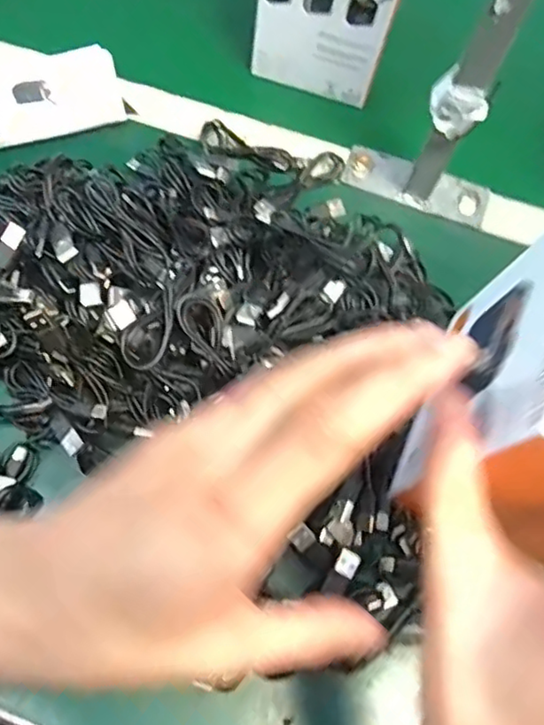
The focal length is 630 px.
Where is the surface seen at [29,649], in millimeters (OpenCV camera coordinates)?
(-78, 92, 200)

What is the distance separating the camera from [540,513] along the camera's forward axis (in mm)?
217

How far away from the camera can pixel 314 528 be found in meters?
0.374

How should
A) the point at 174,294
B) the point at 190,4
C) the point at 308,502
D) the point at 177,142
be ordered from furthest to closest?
the point at 190,4
the point at 177,142
the point at 174,294
the point at 308,502

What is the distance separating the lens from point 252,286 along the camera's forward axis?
15.23 inches

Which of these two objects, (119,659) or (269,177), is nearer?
(119,659)

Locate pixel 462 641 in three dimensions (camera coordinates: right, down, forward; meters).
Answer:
(0.055, 0.081, 0.194)

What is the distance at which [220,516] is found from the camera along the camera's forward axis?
0.629 feet

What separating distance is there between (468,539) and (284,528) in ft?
0.190

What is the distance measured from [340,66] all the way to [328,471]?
0.394m

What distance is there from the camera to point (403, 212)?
465 mm

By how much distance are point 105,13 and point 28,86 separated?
1.460 feet

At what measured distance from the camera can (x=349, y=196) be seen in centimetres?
46.7

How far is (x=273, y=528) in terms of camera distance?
19.2cm

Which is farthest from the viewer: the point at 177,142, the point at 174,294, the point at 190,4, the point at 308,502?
the point at 190,4

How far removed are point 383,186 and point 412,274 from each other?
3.18 inches

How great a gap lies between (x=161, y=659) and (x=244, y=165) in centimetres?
35.9

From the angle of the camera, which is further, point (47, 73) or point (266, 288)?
point (47, 73)

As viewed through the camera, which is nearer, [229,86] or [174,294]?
[174,294]

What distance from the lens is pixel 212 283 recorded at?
1.248ft

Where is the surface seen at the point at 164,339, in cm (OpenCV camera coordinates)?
(-6.4, -1.4, 36.3)

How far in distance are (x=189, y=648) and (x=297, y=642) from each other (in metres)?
0.036

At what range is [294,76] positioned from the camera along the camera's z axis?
1.642ft
